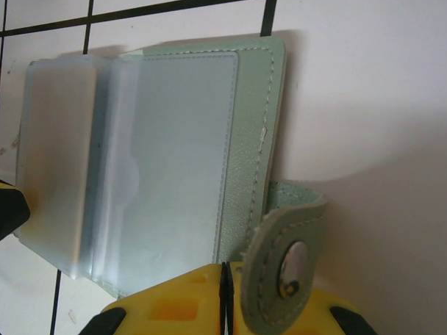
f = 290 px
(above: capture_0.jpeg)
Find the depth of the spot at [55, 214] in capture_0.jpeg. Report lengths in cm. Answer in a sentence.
The depth of the spot at [55, 214] in capture_0.jpeg is 13.6 centimeters.

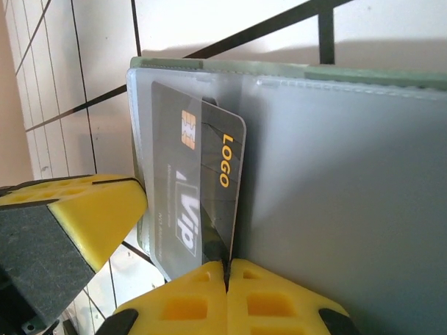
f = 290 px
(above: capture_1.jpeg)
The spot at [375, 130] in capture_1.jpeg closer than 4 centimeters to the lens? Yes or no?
No

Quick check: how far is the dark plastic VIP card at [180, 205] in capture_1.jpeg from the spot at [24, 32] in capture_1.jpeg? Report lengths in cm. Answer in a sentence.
The estimated distance from the spot at [24, 32] in capture_1.jpeg to the dark plastic VIP card at [180, 205] in capture_1.jpeg is 41.0 centimeters.

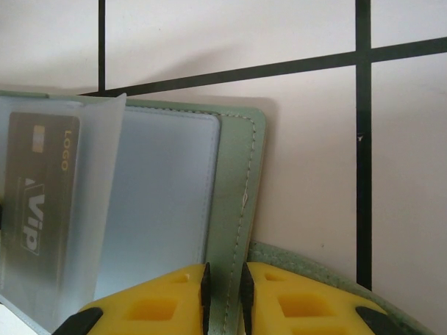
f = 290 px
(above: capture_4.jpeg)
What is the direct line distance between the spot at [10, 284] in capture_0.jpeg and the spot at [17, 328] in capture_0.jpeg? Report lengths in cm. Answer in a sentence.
The real-world distance between the spot at [10, 284] in capture_0.jpeg and the spot at [17, 328] in capture_0.jpeg is approximately 2.7 centimeters.

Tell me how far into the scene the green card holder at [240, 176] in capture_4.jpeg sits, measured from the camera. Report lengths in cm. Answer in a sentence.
The picture puts the green card holder at [240, 176] in capture_4.jpeg at a depth of 9.1 centimeters.

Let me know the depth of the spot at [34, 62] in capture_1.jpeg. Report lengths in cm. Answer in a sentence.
Seen from the camera, the spot at [34, 62] in capture_1.jpeg lies at a depth of 36.0 centimeters.

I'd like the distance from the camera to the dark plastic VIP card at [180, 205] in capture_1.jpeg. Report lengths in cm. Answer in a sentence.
From the look of it, the dark plastic VIP card at [180, 205] in capture_1.jpeg is 10.9 centimeters from the camera.

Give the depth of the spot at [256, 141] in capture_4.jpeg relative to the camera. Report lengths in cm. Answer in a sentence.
Along the camera's viewing axis, the spot at [256, 141] in capture_4.jpeg is 9.0 centimeters out.

